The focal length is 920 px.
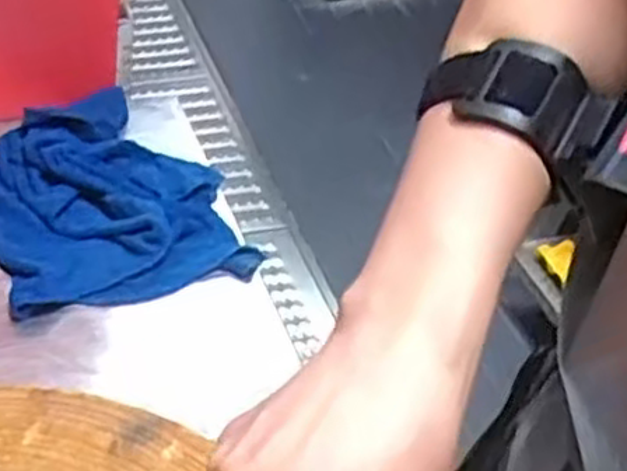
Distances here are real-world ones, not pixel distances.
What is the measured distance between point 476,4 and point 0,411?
28.3cm

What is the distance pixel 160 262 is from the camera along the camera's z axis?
663 millimetres

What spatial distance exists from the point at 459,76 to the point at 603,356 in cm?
13.7

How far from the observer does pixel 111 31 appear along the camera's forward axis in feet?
2.679

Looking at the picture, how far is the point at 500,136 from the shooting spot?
0.355m

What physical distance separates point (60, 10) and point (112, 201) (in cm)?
20.2

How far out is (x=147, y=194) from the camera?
711mm

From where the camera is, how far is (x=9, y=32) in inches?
30.16

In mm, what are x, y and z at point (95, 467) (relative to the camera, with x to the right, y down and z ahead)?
(-103, 110, 419)

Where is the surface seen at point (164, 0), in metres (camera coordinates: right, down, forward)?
(-0.383, -0.592, 2.339)

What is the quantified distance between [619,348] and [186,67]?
198.0 cm

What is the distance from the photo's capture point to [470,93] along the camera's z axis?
36.1 cm

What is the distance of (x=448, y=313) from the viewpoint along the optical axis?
32.6cm

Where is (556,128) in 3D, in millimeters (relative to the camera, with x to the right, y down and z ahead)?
(86, -38, 361)

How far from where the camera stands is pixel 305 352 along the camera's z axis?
1.617 metres

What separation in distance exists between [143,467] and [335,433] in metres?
0.156

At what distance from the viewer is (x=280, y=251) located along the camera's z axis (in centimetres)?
177.3

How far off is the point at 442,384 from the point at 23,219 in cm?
44.6
